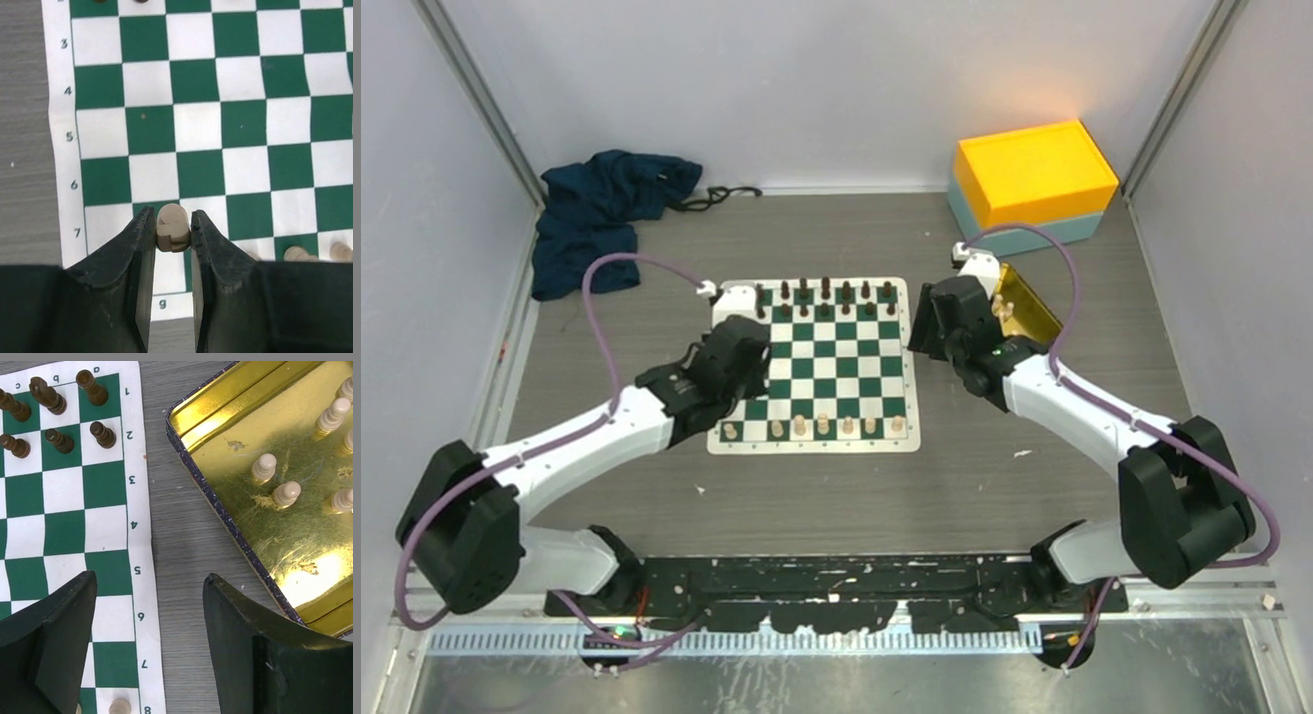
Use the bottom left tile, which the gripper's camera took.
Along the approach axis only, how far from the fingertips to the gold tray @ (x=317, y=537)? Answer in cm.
6 centimetres

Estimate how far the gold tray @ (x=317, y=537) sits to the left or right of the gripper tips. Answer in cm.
Right: 12 centimetres

